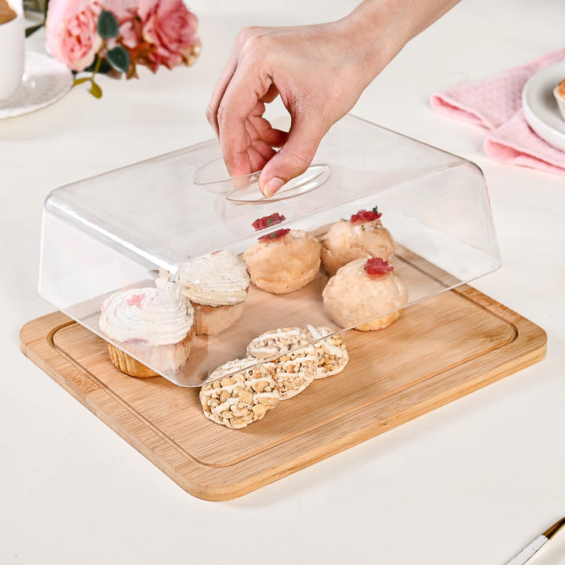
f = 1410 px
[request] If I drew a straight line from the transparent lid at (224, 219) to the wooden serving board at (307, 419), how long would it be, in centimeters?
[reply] 14.3 cm
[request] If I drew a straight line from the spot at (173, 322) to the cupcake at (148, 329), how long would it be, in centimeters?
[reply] 1.8 cm
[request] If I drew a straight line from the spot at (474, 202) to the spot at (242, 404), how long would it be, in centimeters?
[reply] 25.5 cm
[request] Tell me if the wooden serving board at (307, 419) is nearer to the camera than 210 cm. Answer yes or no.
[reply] yes
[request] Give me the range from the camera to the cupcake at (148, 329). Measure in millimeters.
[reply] 899 mm
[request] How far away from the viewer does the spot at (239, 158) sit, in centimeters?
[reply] 98.0 cm
